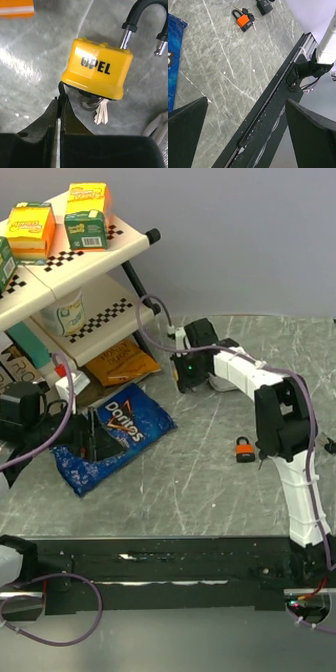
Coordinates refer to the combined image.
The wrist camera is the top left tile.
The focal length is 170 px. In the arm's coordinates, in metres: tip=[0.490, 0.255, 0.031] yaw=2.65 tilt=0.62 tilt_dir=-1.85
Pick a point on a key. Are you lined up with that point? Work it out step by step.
Key: at (100, 113)
Going straight down, the gripper lands at: (63, 99)
Error right in the picture ≈ 0.036 m
Error up in the picture ≈ -0.012 m
Picture right, in the arm's axes = (cos(yaw), sin(yaw)) = (cos(2.65), sin(2.65)) = (-0.882, 0.472)
Picture up, in the arm's axes = (-sin(yaw), cos(yaw)) = (-0.472, -0.882)
Move = error right × picture right + error up × picture up = 0.036 × (-0.882, 0.472) + (-0.012) × (-0.472, -0.882) = (-0.026, 0.028) m
Goal = tip + move = (0.490, 0.255) + (-0.026, 0.028) = (0.464, 0.283) m
Distance to move = √((-0.026)² + 0.028²) = 0.038 m
Lined up (within 0.02 m)? 0.038 ≥ 0.02, so no
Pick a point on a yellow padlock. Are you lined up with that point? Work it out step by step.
Yellow padlock: at (97, 69)
Going straight down, the gripper lands at: (63, 99)
Error right in the picture ≈ 0.031 m
Error up in the picture ≈ 0.036 m
Picture right, in the arm's axes = (cos(yaw), sin(yaw)) = (cos(2.65), sin(2.65)) = (-0.882, 0.472)
Picture up, in the arm's axes = (-sin(yaw), cos(yaw)) = (-0.472, -0.882)
Move = error right × picture right + error up × picture up = 0.031 × (-0.882, 0.472) + 0.036 × (-0.472, -0.882) = (-0.044, -0.017) m
Goal = tip + move = (0.490, 0.255) + (-0.044, -0.017) = (0.446, 0.238) m
Distance to move = √((-0.044)² + (-0.017)²) = 0.047 m
Lined up (within 0.02 m)? 0.047 ≥ 0.02, so no
